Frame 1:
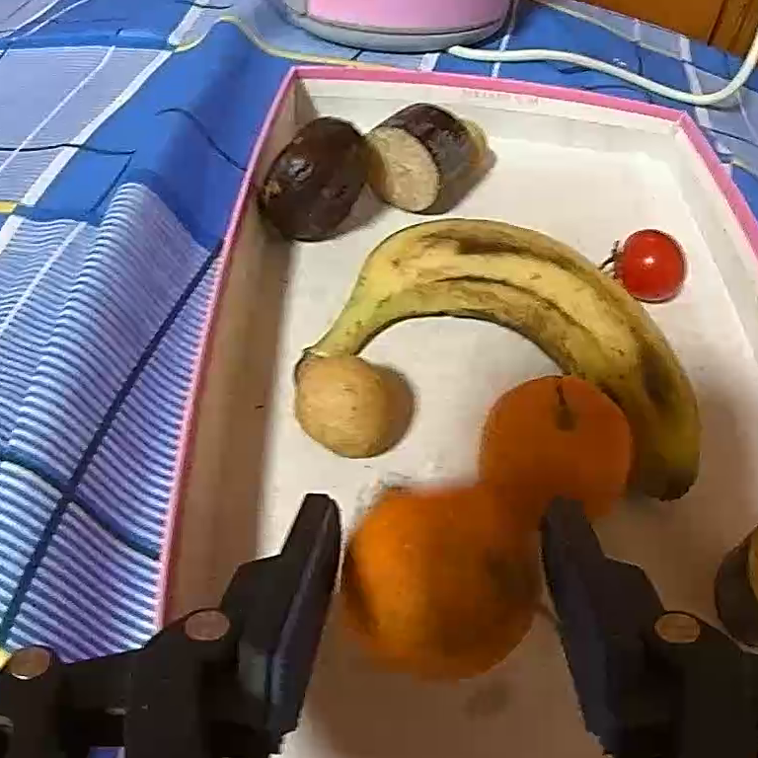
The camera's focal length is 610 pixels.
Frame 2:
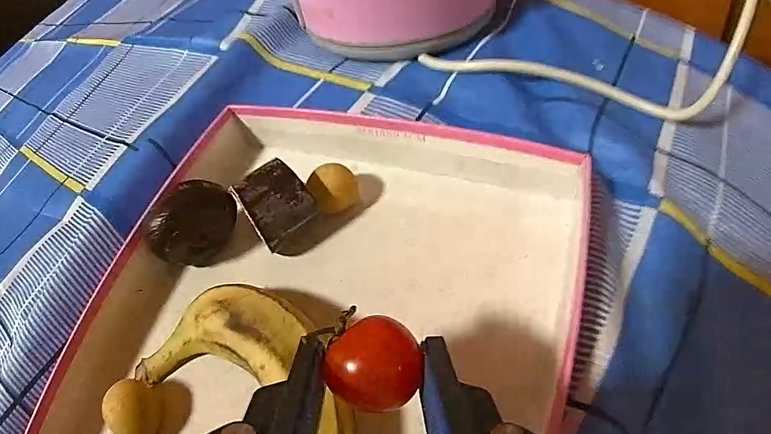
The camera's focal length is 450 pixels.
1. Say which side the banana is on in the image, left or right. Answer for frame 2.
left
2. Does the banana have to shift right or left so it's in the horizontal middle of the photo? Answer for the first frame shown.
left
